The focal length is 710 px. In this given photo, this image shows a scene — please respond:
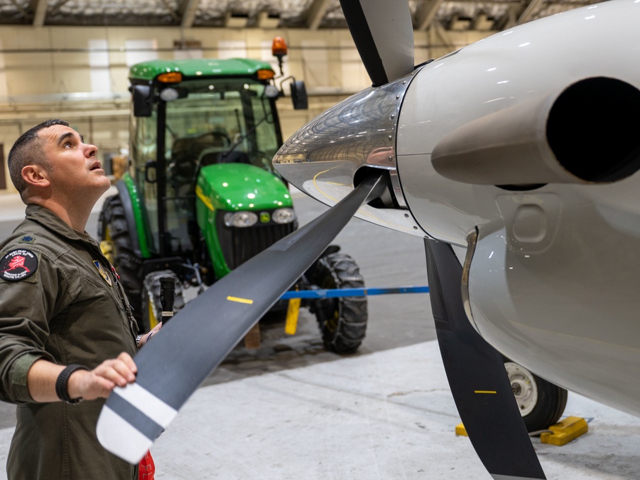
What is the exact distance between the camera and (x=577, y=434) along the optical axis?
3878mm

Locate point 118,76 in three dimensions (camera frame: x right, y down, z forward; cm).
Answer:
(-595, -482, 2090)

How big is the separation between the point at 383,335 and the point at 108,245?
117 inches

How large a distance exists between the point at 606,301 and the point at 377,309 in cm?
521

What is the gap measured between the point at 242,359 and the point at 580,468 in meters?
2.86

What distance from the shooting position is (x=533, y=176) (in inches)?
63.9

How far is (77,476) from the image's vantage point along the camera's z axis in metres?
1.94

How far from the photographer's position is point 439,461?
364 cm

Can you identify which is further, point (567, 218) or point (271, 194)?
point (271, 194)

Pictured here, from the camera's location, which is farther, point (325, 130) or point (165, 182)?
point (165, 182)

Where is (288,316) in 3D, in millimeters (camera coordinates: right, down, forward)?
(-249, 611, 5633)

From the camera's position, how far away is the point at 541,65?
1.89m

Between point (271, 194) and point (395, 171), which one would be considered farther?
point (271, 194)

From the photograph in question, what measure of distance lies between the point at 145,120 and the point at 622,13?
4.89 metres

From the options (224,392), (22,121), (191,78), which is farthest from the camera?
(22,121)

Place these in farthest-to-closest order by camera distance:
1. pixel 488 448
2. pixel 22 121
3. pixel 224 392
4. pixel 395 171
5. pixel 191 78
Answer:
pixel 22 121 → pixel 191 78 → pixel 224 392 → pixel 488 448 → pixel 395 171

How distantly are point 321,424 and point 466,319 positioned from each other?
1642 millimetres

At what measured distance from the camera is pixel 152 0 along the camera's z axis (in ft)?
66.3

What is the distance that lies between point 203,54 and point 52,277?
798 inches

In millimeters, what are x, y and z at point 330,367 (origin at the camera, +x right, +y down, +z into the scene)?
(76, 955, 5301)

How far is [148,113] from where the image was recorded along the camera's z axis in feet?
18.1

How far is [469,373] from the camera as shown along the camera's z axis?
285 cm

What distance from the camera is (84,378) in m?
1.57
